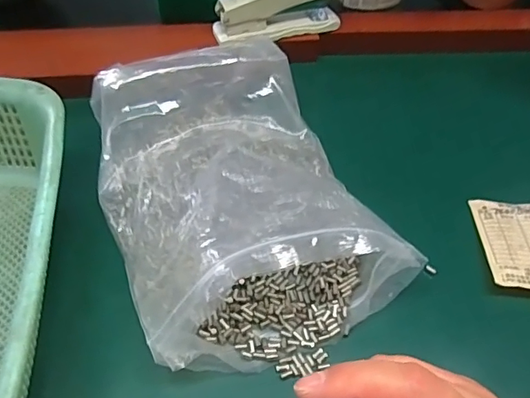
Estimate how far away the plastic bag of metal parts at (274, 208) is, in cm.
35.0
